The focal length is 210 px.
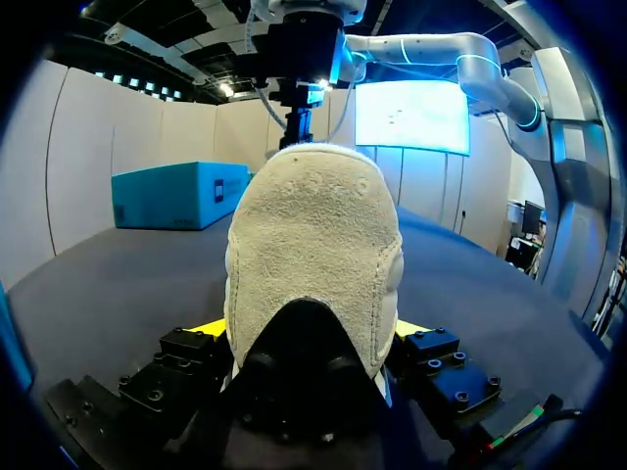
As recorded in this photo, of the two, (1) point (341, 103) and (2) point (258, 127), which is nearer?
(1) point (341, 103)

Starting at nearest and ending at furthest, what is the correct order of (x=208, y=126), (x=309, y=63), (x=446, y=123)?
(x=309, y=63), (x=446, y=123), (x=208, y=126)

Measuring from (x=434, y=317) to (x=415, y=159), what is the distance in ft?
7.28

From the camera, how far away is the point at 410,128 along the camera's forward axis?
1.40m

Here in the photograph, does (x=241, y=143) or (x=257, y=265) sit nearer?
(x=257, y=265)

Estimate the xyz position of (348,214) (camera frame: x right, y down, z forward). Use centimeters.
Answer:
(1.1, -0.8, 6.2)

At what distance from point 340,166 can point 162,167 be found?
1.426 feet

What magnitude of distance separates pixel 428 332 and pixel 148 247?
0.39 meters

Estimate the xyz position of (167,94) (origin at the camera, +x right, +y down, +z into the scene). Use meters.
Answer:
(-3.235, -3.260, 2.904)

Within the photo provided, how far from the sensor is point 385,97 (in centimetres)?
143.8

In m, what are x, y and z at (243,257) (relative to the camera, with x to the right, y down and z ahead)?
(-0.022, 0.005, 0.064)

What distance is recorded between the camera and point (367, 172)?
63mm

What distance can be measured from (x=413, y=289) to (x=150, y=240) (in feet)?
1.45

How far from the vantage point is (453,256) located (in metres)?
0.31

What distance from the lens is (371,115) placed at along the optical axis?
158.3 cm

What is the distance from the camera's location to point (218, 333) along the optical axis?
7.8 centimetres

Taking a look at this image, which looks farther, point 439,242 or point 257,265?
point 439,242

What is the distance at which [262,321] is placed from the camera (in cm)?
5.9

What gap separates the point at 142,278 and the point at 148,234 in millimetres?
213

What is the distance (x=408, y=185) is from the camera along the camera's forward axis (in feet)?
6.60

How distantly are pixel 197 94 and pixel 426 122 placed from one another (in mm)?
4978

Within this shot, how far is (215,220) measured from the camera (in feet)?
1.48

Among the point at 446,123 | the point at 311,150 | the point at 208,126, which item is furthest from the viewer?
the point at 208,126
